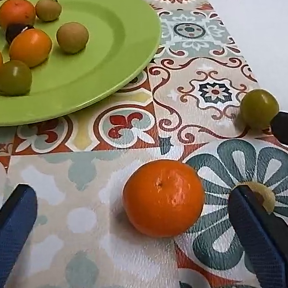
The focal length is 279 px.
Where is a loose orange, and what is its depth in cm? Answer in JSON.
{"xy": [163, 197], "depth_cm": 12.0}
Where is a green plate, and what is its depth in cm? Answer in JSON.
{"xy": [118, 32], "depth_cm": 24.9}
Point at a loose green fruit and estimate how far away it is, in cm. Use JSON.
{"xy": [259, 108], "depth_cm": 17.2}
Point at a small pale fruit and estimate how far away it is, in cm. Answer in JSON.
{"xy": [265, 194], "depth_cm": 14.8}
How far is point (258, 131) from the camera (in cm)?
18.3
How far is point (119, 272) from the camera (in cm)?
12.4
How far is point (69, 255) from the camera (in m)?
0.130
